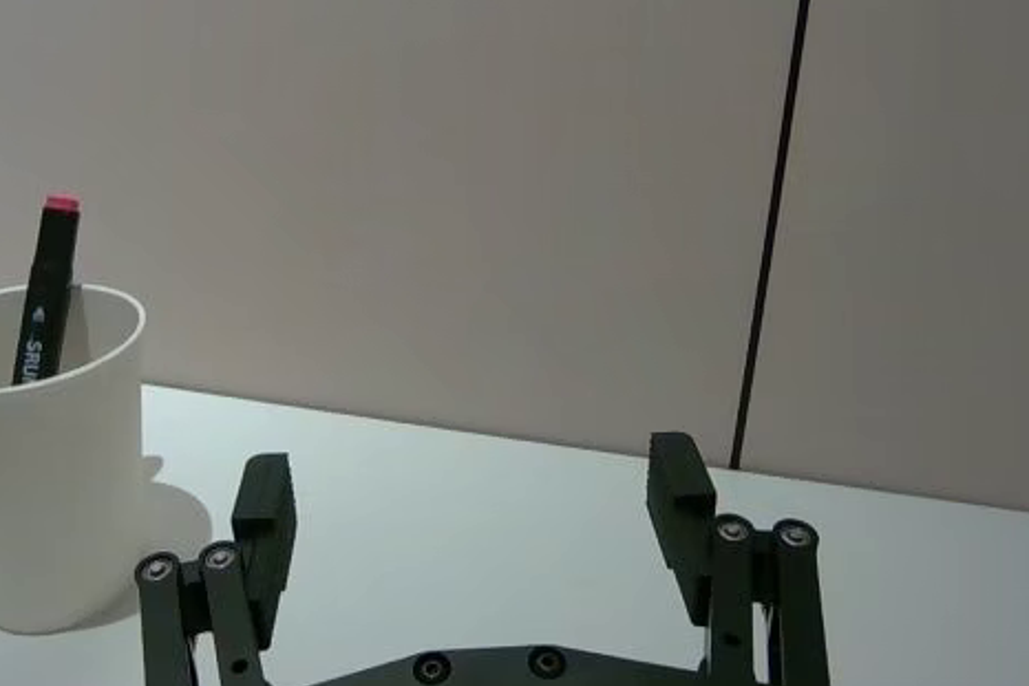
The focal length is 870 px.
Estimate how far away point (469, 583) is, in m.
0.359
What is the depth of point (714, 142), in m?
0.375
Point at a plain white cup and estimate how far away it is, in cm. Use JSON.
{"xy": [36, 462], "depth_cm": 29.7}
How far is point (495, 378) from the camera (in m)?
0.444
